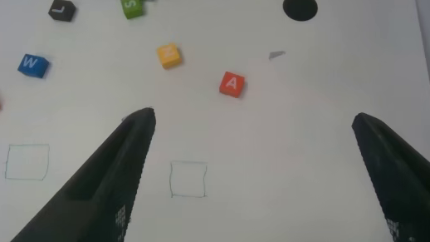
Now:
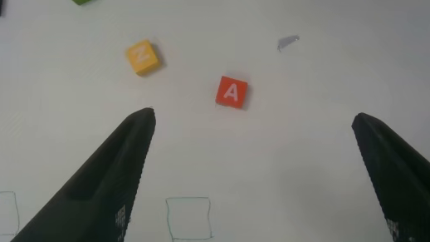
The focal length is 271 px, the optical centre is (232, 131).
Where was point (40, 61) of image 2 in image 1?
[92, 53]
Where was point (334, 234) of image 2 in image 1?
[309, 202]
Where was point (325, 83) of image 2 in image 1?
[304, 85]
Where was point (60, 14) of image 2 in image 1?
[113, 24]
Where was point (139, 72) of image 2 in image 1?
[164, 64]
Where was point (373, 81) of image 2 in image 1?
[341, 86]
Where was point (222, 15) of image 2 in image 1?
[230, 33]
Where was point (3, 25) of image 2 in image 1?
[71, 28]
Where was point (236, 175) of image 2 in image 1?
[230, 147]
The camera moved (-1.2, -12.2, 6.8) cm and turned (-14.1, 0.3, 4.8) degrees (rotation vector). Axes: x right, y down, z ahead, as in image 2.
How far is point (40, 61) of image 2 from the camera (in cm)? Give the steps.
Same point in image 1: (92, 53)
Lens distortion: small
With the camera's turn undone = (92, 53) rotated by (14.1, -0.3, -4.8) degrees = (66, -13)
Shift in y = -13 - 61 = -74 px
Pixels from centre = -13 - 131 = -144 px
Depth = (focal length × move down - pixels from centre × move ahead) / shift = (271 × (-12.2) - (-144) × 6.8) / (-74) = (-3306.2 - (-979.2)) / (-74) = -2327 / (-74) = 31.4 cm
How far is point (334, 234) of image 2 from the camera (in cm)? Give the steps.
Same point in image 1: (309, 202)
Lens distortion: small
With the camera's turn undone = (309, 202) rotated by (14.1, -0.3, -4.8) degrees = (308, 127)
Shift in y = 127 - 234 = -107 px
Pixels from centre = 127 - 131 = -4 px
Depth = (focal length × move down - pixels from centre × move ahead) / shift = (271 × (-12.2) - (-4) × 6.8) / (-107) = (-3306.2 - (-27.2)) / (-107) = -3279 / (-107) = 30.6 cm
